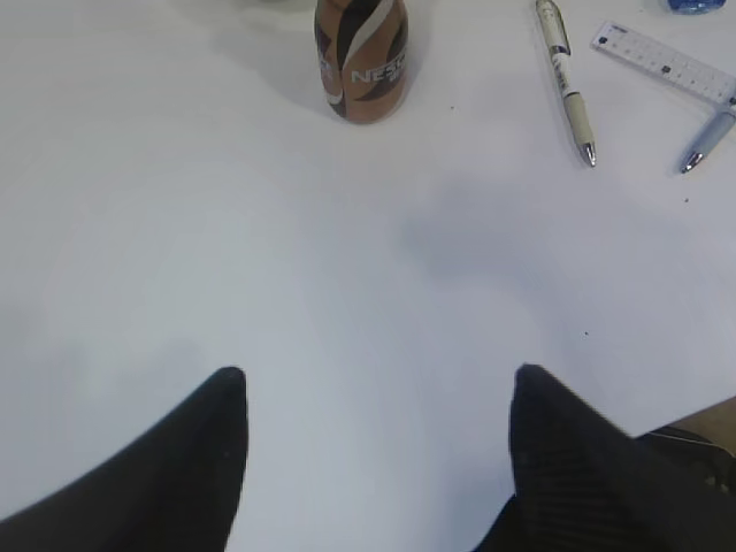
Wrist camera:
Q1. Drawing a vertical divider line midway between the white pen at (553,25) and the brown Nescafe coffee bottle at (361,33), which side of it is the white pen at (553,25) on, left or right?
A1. Right

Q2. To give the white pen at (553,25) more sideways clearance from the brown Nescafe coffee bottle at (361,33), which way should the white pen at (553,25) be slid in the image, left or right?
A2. Right

